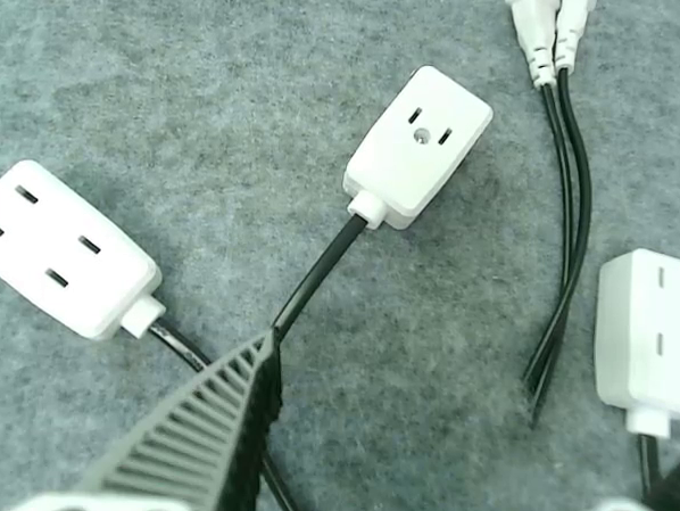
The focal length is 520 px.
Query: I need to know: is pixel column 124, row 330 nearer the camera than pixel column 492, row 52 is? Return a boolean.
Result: true
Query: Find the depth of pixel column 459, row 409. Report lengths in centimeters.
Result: 13.6 cm
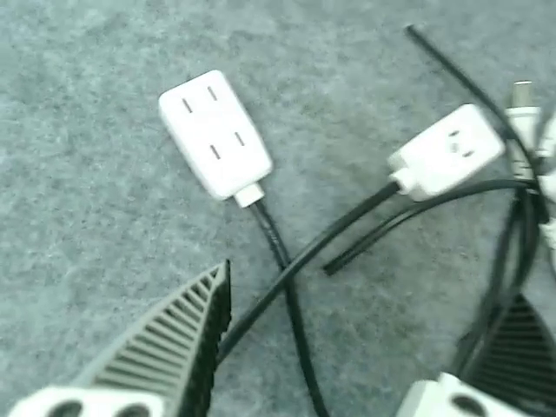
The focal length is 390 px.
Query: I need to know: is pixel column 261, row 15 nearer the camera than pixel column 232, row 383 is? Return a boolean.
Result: false
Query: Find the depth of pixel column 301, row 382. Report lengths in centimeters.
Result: 14.2 cm
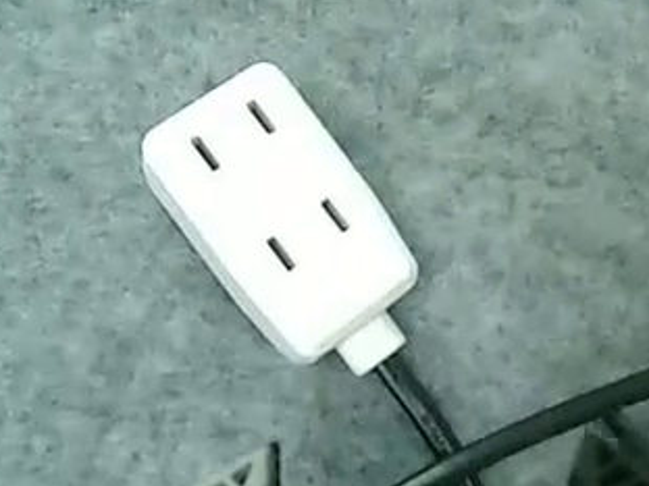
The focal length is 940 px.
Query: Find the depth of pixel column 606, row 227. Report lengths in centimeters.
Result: 16.0 cm
